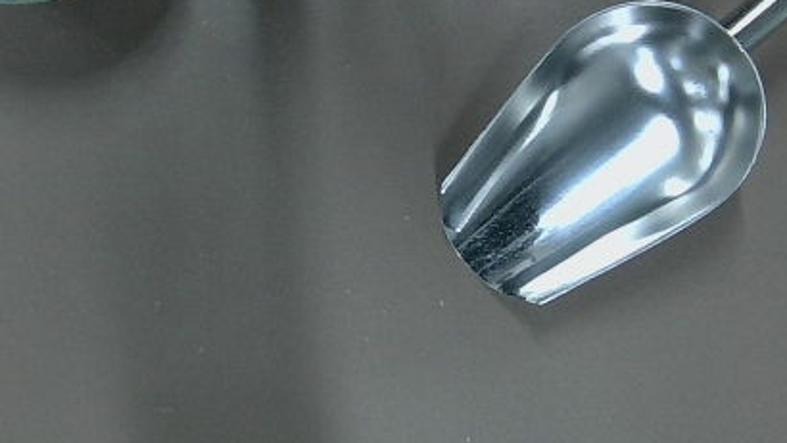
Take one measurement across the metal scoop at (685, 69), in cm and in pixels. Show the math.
True size ≈ 8.5 cm
Edges: (643, 0), (747, 172)
Size in the image = √((747 − 643)² + (172 − 0)²) = 201 px
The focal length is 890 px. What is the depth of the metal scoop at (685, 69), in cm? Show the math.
Distance from the camera = focal length × true size / size in the image = 890 × 8.5 / 201 = 37.6 cm
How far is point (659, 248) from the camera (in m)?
0.41
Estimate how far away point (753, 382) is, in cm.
40.4
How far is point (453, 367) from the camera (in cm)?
41.1
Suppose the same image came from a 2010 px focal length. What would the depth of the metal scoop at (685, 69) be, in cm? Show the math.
Distance from the camera = focal length × true size / size in the image = 2010 × 8.5 / 201 = 85.0 cm
